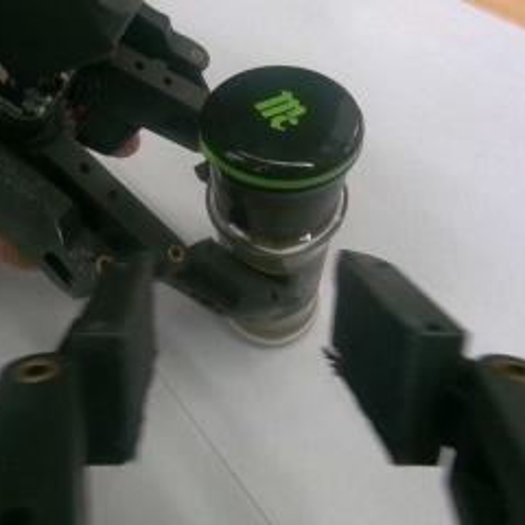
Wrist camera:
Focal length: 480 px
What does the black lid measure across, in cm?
Just about 3.9 cm.
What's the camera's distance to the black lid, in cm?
11.3 cm or so.
